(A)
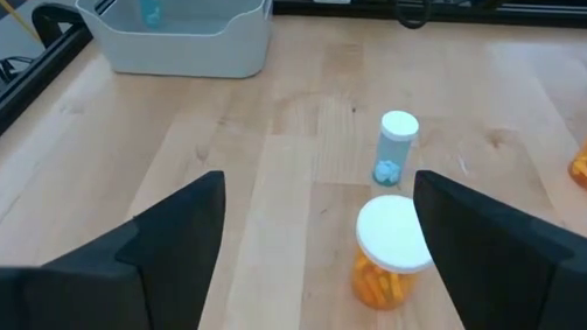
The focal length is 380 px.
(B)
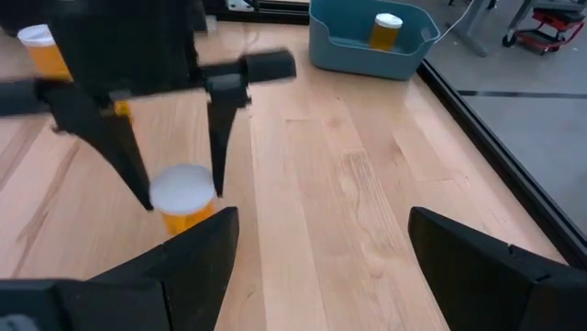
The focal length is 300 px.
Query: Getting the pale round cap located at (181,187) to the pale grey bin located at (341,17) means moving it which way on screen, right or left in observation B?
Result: right
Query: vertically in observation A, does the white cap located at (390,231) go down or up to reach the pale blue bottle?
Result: up
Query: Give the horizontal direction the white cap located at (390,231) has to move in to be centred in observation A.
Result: left
